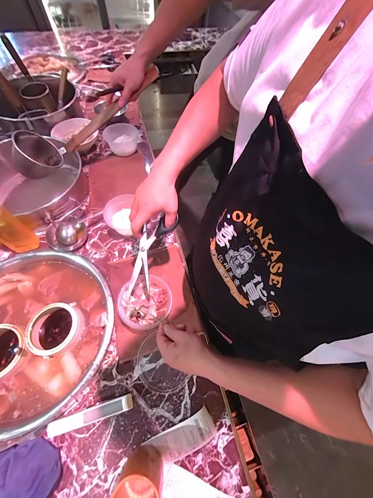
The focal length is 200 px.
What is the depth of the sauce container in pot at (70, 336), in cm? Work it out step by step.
Opposite edges: (26, 329), (83, 329)
Physical span ≈ 15.2 cm
Apparent span = 83 - 26 = 57 px
Depth = focal length × physical span / apparent span = 200 × 15.2 / 57 = 53.3 cm
